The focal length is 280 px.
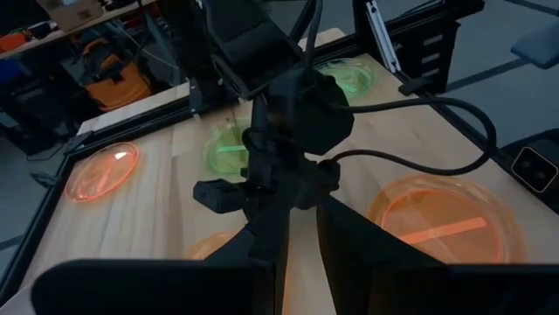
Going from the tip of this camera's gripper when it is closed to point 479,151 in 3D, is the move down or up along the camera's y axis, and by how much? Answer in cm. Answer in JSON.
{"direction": "up", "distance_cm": 3.0}

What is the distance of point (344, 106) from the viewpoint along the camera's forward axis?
0.816 feet

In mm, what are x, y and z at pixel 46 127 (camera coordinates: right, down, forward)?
(-2132, -297, 2540)

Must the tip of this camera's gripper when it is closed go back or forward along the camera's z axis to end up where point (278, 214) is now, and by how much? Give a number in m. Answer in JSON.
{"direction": "back", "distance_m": 0.025}

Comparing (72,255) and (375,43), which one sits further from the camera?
(375,43)

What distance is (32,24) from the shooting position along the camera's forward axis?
2.51 m

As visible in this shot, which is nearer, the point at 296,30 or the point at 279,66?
the point at 279,66

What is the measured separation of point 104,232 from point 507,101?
1.94 metres

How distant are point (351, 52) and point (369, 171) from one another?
0.35m

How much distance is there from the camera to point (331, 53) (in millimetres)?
656

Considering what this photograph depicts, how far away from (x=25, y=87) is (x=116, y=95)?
31.56 inches

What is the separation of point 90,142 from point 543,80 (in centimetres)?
219.7

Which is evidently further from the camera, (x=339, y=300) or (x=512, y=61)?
(x=512, y=61)

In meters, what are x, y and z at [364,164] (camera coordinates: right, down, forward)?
(0.126, 0.006, 0.426)

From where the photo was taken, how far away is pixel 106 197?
1.755 feet

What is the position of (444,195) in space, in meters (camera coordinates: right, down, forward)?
(0.206, 0.045, 0.356)

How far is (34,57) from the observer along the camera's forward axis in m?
2.42

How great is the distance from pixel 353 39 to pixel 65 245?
707 millimetres

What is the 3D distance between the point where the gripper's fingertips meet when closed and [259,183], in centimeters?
20.6

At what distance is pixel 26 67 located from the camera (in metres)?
2.48

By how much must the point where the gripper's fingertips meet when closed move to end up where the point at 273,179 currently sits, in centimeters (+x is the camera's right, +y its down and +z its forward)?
(-1.8, 0.2, 19.5)

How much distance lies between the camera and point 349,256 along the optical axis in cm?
7.1

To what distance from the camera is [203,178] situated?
0.50 meters

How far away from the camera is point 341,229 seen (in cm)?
7.5

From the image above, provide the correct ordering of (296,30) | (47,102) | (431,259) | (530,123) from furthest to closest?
(47,102), (530,123), (296,30), (431,259)

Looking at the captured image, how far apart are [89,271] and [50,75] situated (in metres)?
3.30

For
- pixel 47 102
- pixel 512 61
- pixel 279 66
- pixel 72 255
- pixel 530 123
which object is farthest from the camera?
pixel 47 102
